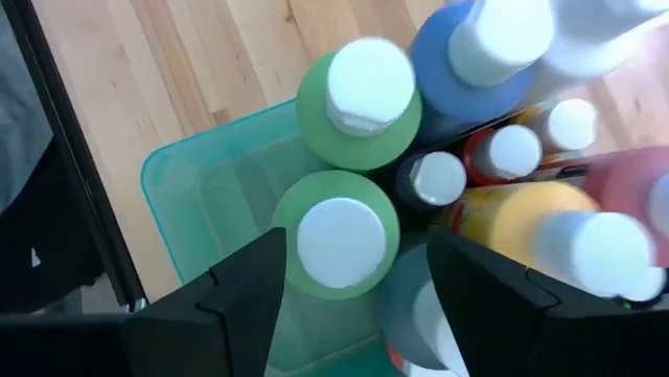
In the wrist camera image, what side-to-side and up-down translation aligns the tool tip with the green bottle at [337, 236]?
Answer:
9 millimeters to the left, then 2 millimeters up.
